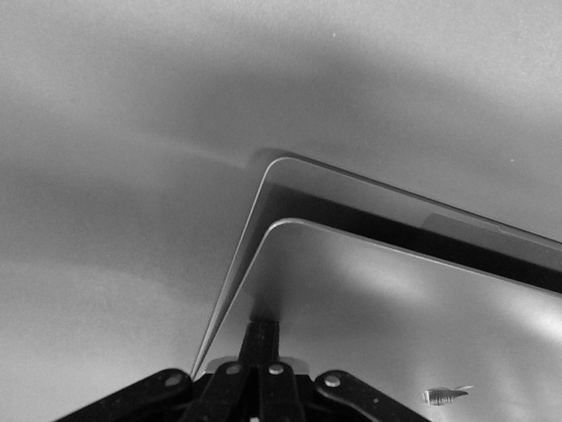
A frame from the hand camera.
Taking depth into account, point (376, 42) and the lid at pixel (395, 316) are 12 cm apart.
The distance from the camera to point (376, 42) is 13 cm.
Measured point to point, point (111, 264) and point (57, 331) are 7 cm apart.
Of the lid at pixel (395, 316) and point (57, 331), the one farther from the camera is point (57, 331).
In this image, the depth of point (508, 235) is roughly 18 cm.
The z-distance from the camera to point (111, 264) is 18 cm.
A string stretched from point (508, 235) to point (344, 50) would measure 13 cm.
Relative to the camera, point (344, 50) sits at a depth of 13 cm.
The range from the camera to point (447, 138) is 16 cm.
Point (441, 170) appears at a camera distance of 16 cm.
